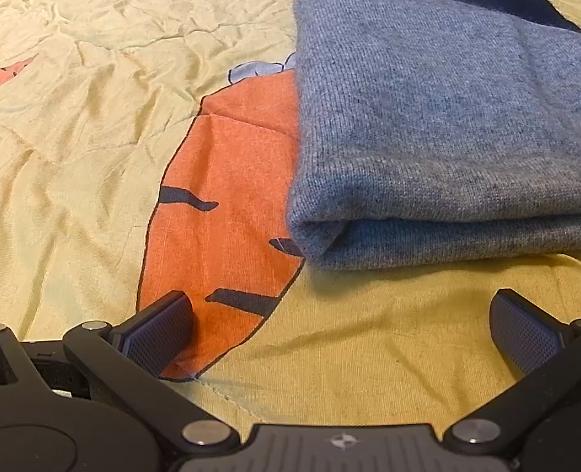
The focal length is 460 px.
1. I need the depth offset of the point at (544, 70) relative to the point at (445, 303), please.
~6.2 centimetres
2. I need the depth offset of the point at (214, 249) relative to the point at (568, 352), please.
~9.9 centimetres
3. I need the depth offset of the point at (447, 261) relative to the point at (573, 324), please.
~6.8 centimetres
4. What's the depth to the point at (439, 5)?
~23.8 centimetres
